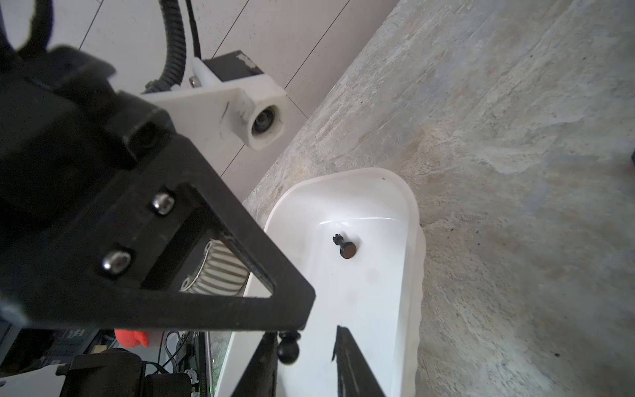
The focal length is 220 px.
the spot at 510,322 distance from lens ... 146 mm
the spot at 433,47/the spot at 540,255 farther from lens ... The spot at 433,47
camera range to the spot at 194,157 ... 84 mm
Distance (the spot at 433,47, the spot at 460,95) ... 96 mm
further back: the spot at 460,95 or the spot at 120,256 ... The spot at 460,95
